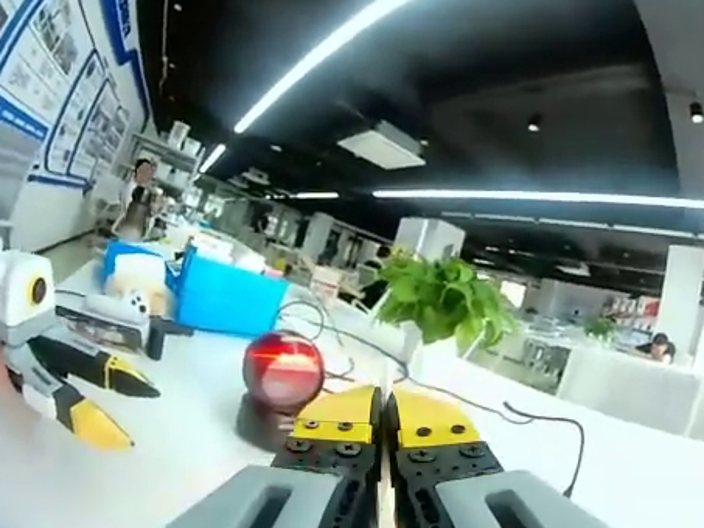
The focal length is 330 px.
**Question:** Tell me the depth offset from the potted plant located at column 443, row 298 to the spot at pixel column 541, row 17. [metres] Roughly is fine.
**Answer:** 0.7 metres

**Question:** Tell me the depth offset from the scanner located at column 157, row 343 to the spot at pixel column 347, row 111. [metres] Roughly is fine.
**Answer:** 3.3 metres

**Question:** Tell me the depth offset from the spot at pixel column 288, row 359 to the spot at pixel column 595, row 45. [metres] Roughly is fine.
**Answer:** 1.1 metres

**Question:** Tell me the depth offset from the spot at pixel column 595, row 59 to the spot at pixel column 642, row 149. [metres] Roughly is fine.
**Answer:** 0.5 metres

**Question:** How far is it from the scanner located at column 157, row 343 over to the potted plant located at column 443, row 298? [metres] Roughly is fine.
**Answer:** 0.6 metres

**Question:** how far apart the spot at pixel column 347, row 111 and the spot at pixel column 541, row 17
[metres] Roughly is fine.
**Answer:** 2.7 metres

